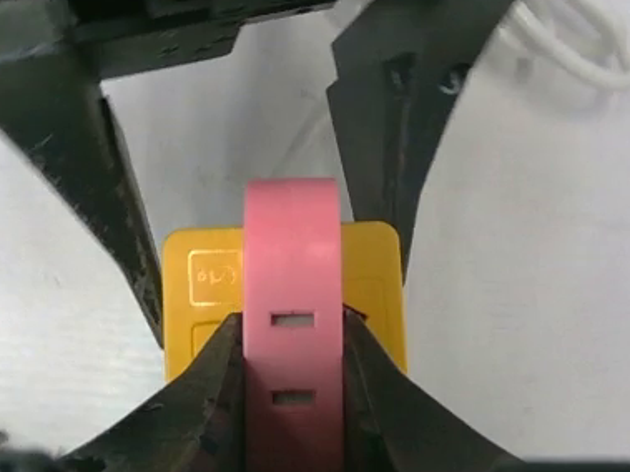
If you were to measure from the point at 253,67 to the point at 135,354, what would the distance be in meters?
0.117

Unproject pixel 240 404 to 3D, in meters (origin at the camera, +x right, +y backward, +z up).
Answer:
(-0.012, -0.114, -0.027)

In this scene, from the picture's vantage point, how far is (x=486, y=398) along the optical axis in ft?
0.866

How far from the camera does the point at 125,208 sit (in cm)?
15.5

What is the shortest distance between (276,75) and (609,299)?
15.4 centimetres

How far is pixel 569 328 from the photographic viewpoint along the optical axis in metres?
0.273

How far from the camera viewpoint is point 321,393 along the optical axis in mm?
115

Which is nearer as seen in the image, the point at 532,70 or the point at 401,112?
the point at 401,112

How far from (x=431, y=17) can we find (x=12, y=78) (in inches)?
3.08

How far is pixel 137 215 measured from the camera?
16.1 centimetres

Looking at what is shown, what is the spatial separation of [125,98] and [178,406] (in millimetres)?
195

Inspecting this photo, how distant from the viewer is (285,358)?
0.379 ft

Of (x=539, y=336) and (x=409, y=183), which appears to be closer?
(x=409, y=183)

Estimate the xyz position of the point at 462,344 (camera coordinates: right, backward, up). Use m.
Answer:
(0.055, -0.267, -0.040)

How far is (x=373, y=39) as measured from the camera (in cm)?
17.2

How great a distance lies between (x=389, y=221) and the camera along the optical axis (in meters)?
0.188

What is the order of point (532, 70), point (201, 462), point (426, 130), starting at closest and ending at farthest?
point (201, 462), point (426, 130), point (532, 70)

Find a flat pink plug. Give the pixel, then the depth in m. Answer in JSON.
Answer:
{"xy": [291, 258], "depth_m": 0.119}
